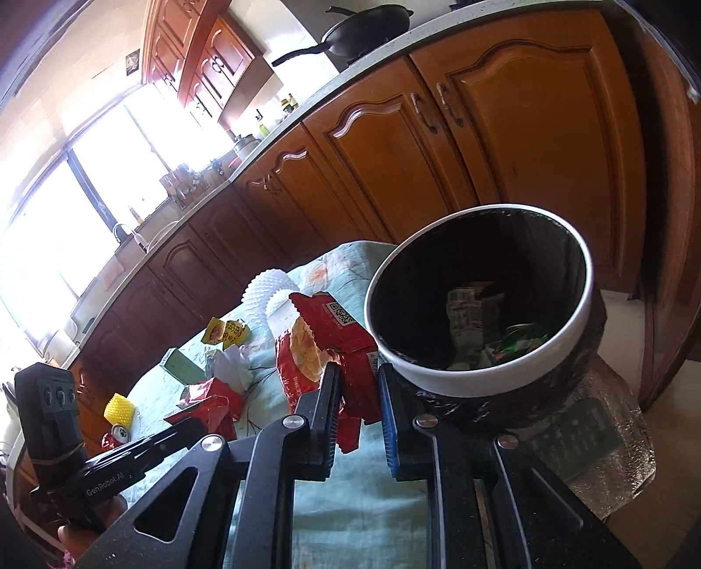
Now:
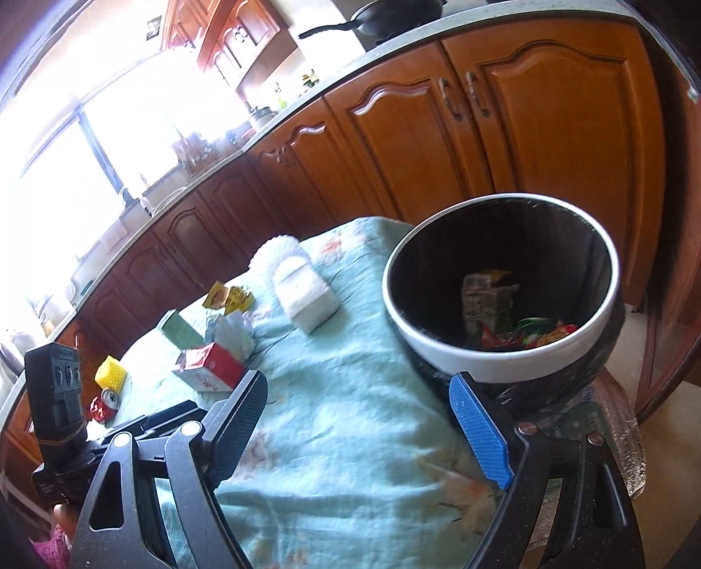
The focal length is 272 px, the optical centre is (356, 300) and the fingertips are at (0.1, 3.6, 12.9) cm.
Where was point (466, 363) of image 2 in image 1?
[443, 381]
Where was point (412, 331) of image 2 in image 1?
[391, 356]
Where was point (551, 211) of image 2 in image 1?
[525, 218]
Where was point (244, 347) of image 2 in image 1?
[242, 380]
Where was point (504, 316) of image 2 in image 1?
[492, 326]
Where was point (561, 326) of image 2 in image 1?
[544, 331]
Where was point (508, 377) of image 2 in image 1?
[487, 391]
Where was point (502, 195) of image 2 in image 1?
[477, 208]
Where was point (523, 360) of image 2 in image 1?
[499, 373]
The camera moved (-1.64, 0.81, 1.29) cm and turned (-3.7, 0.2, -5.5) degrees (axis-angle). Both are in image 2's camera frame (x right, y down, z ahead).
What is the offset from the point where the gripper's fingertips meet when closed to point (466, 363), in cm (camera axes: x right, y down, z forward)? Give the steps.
Same point in image 1: (443, 381)
Lens distortion: too large to triangulate
Depth by eye ~ 14.8 cm
Right of the camera ~ 6.5 cm
Down from the camera ~ 3.7 cm
From the fingertips = (right, down, depth) - fingertips = (6.5, 3.7, 14.8) - (0.1, 3.6, 12.9) = (6.4, 0.1, 1.9) cm
Would the fingertips close on that exact spot? no
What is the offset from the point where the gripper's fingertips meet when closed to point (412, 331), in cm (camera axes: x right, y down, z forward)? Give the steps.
Same point in image 1: (391, 356)
Lens distortion: small
Corrected for the turn = (391, 356) rotated by (3.7, -0.2, 5.5) degrees = (385, 341)
Parallax in x = 385 - 412 = -27 px
Pixels from centre = 385 - 356 = 29 px
Depth = (focal length * move right - pixels from centre * move ahead) / parallax = (272 * (-1.64) - 29 * 1.29) / (-27) = (-446.08 - 37.41) / (-27) = -483.49 / (-27) = 17.9 cm
Right of the camera = (x - centre x) * depth / focal length = (412 - 356) * 17.9 / 272 = 3.7 cm
Down from the camera = (y - centre y) * depth / focal length = (331 - 300) * 17.9 / 272 = 2.0 cm
From the fingertips = (right, down, depth) - fingertips = (3.7, 2.0, 17.9) - (0.1, 3.6, 12.9) = (3.6, -1.6, 5.0) cm
Would the fingertips close on that exact spot? no
